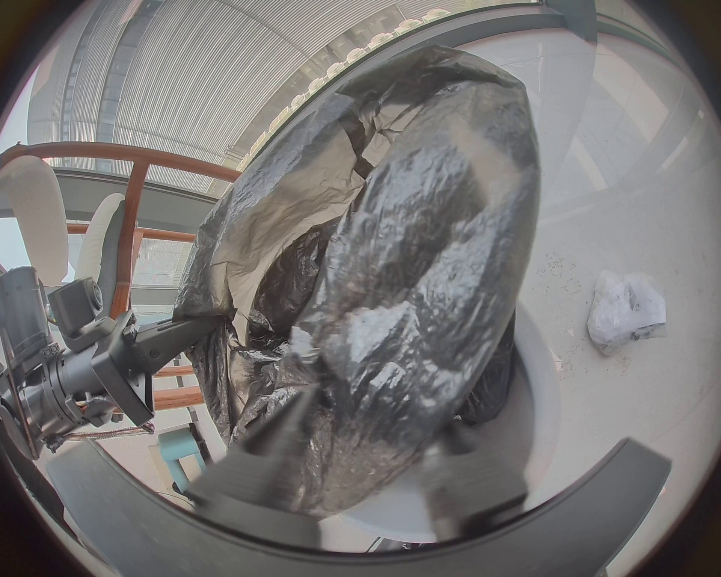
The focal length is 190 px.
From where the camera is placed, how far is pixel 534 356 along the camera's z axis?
0.691 ft

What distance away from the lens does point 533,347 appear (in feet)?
0.702
